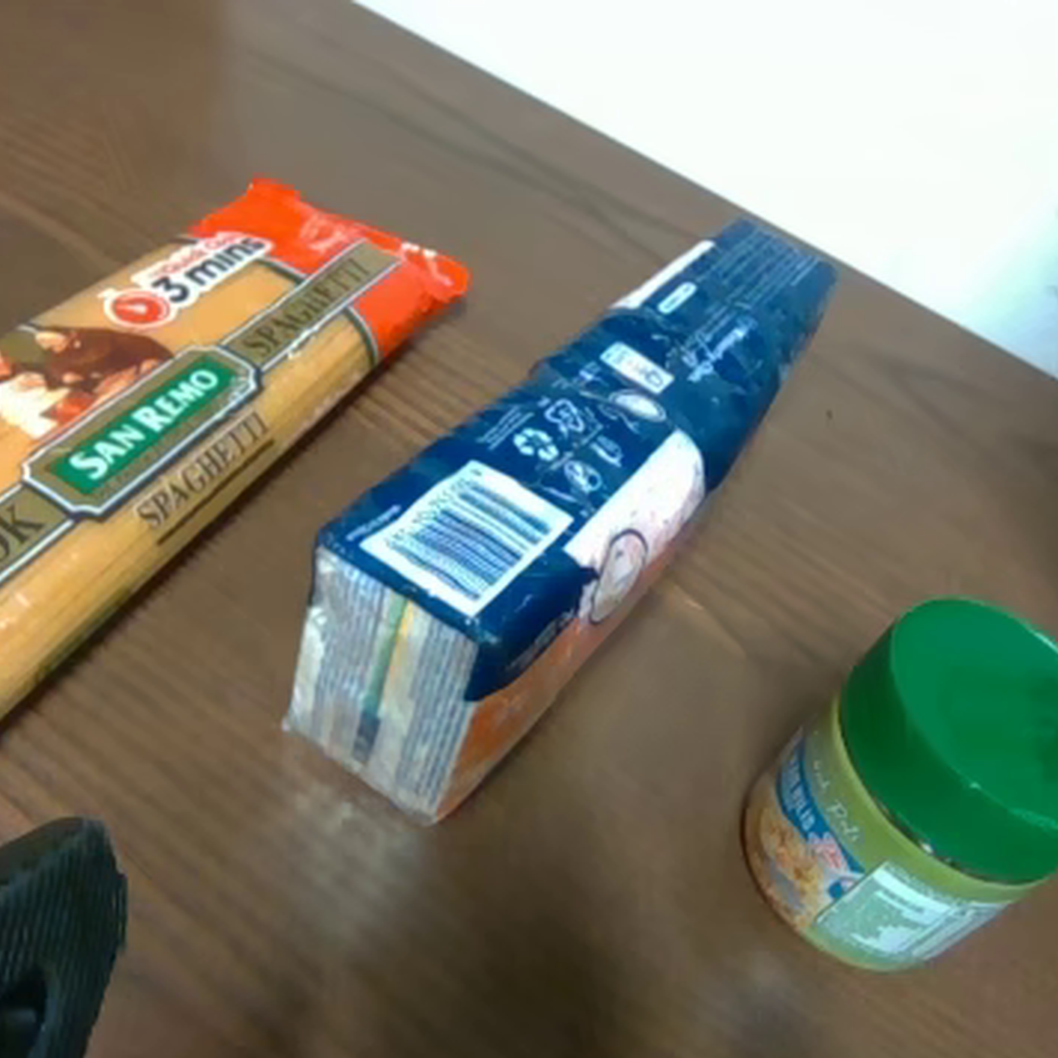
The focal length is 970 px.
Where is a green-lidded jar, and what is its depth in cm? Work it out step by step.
Pixel: (952, 783)
Endpoints: (847, 685), (1017, 898)
Span in pixels = sqrt((1017 - 847)^2 + (898 - 685)^2) = 273 px
Actual span: about 6.2 cm
Depth = focal length * actual span / span in pixels = 970 * 6.2 / 273 = 22.0 cm
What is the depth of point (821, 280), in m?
0.388
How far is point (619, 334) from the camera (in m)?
0.314
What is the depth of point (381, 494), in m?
0.227
